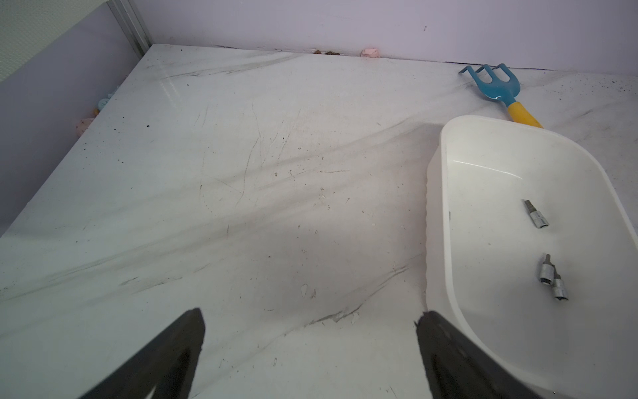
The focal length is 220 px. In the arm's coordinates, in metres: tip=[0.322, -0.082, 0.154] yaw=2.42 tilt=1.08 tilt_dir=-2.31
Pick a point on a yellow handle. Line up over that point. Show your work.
Yellow handle: at (519, 114)
Spot straight below the gripper: (310, 345)
Error right in the image ≈ 0.317 m
Error up in the image ≈ 0.279 m
Image right, in the arm's axes = (cos(yaw), sin(yaw)) = (cos(2.42), sin(2.42)) = (-0.751, 0.661)
Image up, in the arm's axes = (-sin(yaw), cos(yaw)) = (-0.661, -0.751)
Move = error right × image right + error up × image up = 0.317 × (-0.751, 0.661) + 0.279 × (-0.661, -0.751) = (-0.422, 0.000) m
Goal = tip + move = (0.322, -0.082) + (-0.422, 0.000) = (-0.100, -0.082) m
Distance to move = √((-0.422)² + 0.000²) = 0.422 m
Lined up to begin with (within 0.02 m)? 0.422 ≥ 0.02, so no
